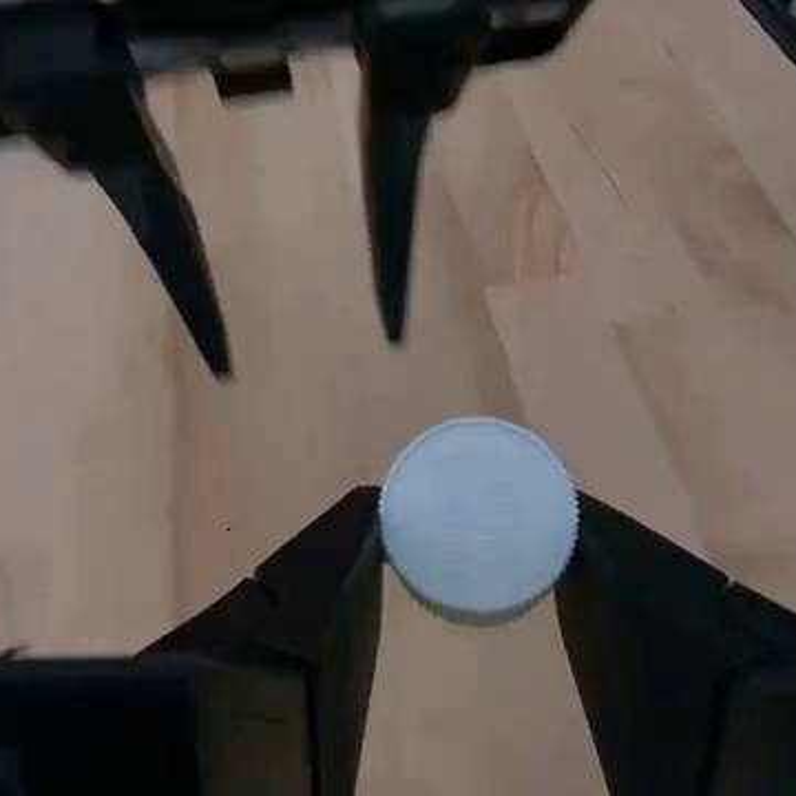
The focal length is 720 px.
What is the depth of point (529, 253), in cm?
32.5
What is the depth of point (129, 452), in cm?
28.9
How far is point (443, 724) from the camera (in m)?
0.221
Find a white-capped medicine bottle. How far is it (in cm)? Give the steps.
Position in the image: (474, 514)
Opposite edges: (407, 446), (551, 589)
Span in pixels = √((551 − 407)² + (589 − 446)²) = 203 px
Physical span ≈ 2.7 cm
Depth = focal length × physical span / span in pixels = 720 × 2.7 / 203 = 9.6 cm
